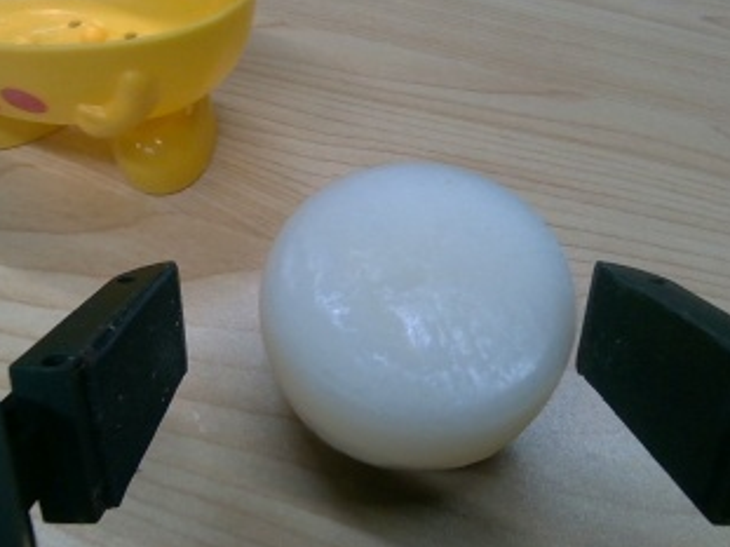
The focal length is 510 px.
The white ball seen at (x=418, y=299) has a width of 0.060 m.
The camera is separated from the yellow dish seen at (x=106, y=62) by 0.110 m.
